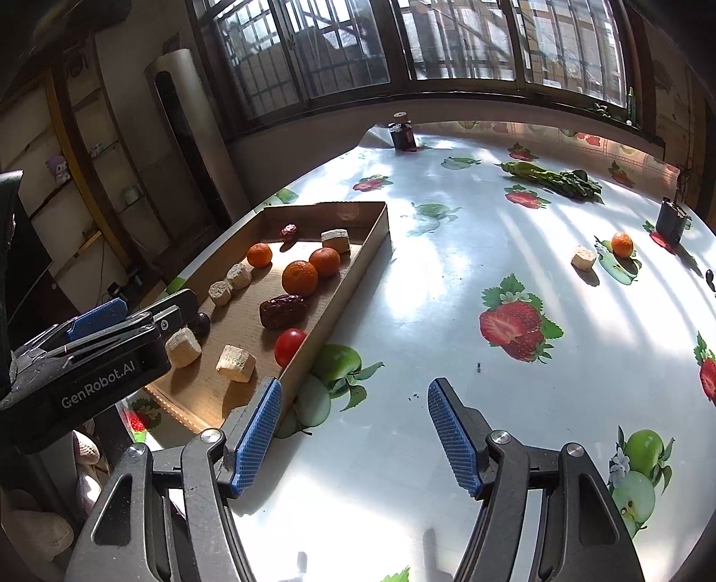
Seen from the camera, the spot at pixel (183, 369) lies at a depth of 0.239 meters.
In this image, the depth of the spot at pixel (283, 183) is roughly 1.743 meters.
Of the spot at pixel (336, 190) and the spot at pixel (405, 361), the more distant from the viewpoint is the spot at pixel (336, 190).
Along the optical axis, the spot at pixel (485, 218) lies beyond the spot at pixel (325, 361) by 0.091 meters.
